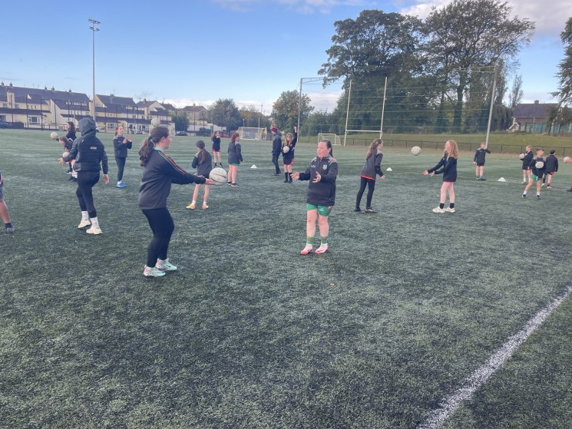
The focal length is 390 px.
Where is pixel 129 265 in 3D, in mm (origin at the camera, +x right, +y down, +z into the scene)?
(-2498, 820, 6222)

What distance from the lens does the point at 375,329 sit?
4477mm

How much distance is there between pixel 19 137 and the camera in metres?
41.6

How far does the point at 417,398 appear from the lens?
10.9ft

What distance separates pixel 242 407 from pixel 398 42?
7709 centimetres

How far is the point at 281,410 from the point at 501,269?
524 cm

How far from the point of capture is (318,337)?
427 centimetres

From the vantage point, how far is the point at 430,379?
3596 mm

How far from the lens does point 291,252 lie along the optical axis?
7.29 meters

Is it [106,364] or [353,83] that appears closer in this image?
[106,364]

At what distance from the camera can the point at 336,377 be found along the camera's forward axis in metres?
3.56

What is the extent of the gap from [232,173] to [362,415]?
12.5m

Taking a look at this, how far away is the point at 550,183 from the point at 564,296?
15201 millimetres

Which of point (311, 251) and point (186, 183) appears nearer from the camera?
point (186, 183)

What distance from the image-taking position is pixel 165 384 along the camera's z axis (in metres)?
3.35

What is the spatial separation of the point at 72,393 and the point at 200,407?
108 cm

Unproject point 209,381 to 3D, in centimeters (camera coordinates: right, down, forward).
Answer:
(-67, 147, 343)

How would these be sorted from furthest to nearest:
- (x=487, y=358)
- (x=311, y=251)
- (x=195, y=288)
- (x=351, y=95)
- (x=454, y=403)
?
(x=351, y=95), (x=311, y=251), (x=195, y=288), (x=487, y=358), (x=454, y=403)

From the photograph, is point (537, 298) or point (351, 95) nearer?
point (537, 298)

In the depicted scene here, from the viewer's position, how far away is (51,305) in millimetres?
4727

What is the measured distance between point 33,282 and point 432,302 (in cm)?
545

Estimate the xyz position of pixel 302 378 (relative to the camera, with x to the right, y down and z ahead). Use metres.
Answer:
(0.15, 1.48, 3.54)

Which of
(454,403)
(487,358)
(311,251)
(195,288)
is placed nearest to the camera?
(454,403)
